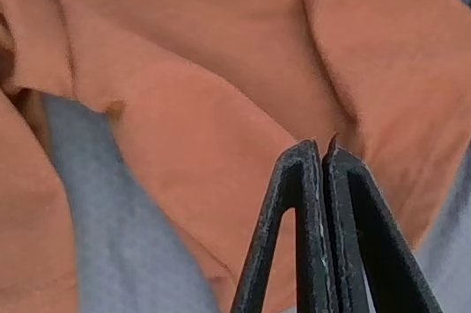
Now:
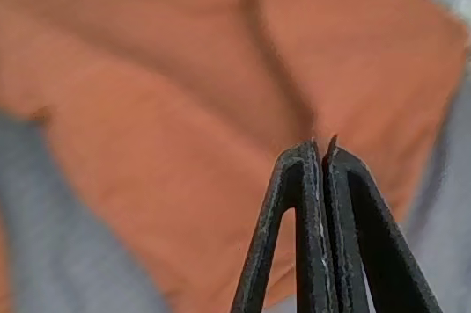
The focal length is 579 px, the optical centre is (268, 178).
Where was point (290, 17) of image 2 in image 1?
[339, 25]
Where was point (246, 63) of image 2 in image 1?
[295, 67]
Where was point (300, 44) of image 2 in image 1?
[347, 51]
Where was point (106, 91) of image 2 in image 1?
[169, 90]
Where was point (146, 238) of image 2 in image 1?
[197, 227]
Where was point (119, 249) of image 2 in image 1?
[170, 236]
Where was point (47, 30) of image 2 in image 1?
[119, 31]
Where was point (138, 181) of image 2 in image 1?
[193, 174]
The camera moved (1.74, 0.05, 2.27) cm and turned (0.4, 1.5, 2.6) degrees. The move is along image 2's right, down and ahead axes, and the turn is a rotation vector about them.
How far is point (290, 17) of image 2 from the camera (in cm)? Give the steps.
Same point in image 1: (339, 25)
Lens distortion: small
Without the rotation = (339, 25) rotated by (-0.4, -1.5, -2.6) degrees = (317, 27)
Disparity in x = 317 − 290 = 27 px
Pixels from centre = 317 − 268 = 49 px
Depth = (focal length × move right − pixels from centre × move ahead) / disparity = (579 × 1.74 − 49 × 2.27) / 27 = (1007.46 − 111.23) / 27 = 896.23 / 27 = 33.2 cm
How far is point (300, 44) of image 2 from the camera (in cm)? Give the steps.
Same point in image 1: (347, 51)
Lens distortion: small
Without the rotation = (347, 51) rotated by (-0.4, -1.5, -2.6) degrees = (326, 53)
Disparity in x = 326 − 300 = 26 px
Pixels from centre = 326 − 268 = 58 px
Depth = (focal length × move right − pixels from centre × move ahead) / disparity = (579 × 1.74 − 58 × 2.27) / 26 = (1007.46 − 131.66) / 26 = 875.8 / 26 = 33.7 cm
